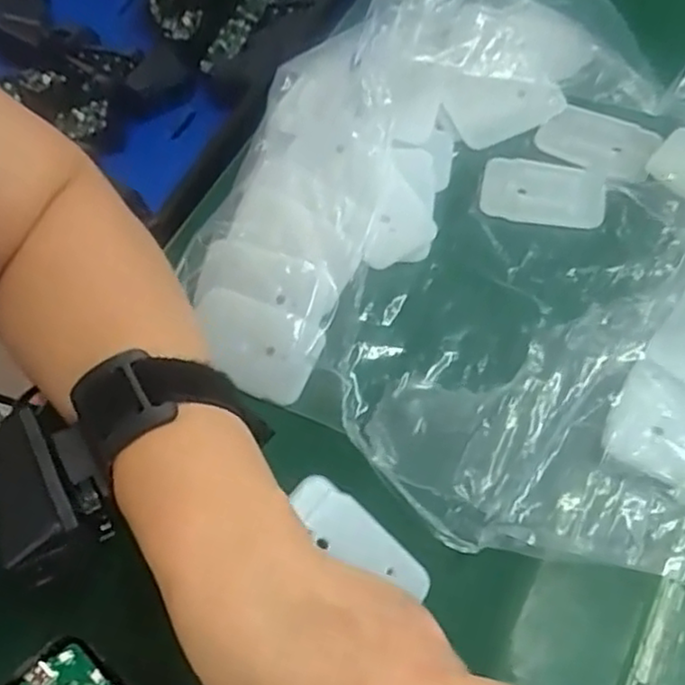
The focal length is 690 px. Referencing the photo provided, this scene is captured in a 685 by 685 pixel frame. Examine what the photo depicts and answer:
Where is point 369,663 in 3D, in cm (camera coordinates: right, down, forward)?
(0.8, 10.1, 20.3)

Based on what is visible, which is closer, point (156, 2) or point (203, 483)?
point (203, 483)

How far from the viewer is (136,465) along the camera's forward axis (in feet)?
0.76

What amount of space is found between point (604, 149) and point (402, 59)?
0.414 feet

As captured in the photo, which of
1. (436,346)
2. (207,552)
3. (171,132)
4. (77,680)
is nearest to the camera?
(207,552)

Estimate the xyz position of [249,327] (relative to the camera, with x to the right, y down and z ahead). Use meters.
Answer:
(-0.046, -0.006, 0.354)

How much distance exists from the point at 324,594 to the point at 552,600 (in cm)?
12.3

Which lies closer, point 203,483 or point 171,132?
point 203,483

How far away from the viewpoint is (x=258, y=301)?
0.36 m

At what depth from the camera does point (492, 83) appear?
42.3 cm

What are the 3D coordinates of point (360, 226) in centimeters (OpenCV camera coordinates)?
(1.0, -5.6, 36.0)

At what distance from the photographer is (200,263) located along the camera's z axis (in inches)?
14.50

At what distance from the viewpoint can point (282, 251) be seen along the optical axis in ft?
1.17

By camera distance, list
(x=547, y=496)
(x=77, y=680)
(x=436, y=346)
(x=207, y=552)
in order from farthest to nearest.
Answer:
1. (x=436, y=346)
2. (x=547, y=496)
3. (x=77, y=680)
4. (x=207, y=552)

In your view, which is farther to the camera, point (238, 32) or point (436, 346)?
point (238, 32)

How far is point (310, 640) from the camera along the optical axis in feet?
0.67

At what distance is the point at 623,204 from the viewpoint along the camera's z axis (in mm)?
389

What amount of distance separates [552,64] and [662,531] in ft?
0.95

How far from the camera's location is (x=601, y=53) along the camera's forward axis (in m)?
0.41

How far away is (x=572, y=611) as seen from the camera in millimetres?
281

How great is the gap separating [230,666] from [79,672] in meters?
0.08

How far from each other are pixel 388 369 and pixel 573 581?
134 millimetres

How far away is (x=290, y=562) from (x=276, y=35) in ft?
1.97
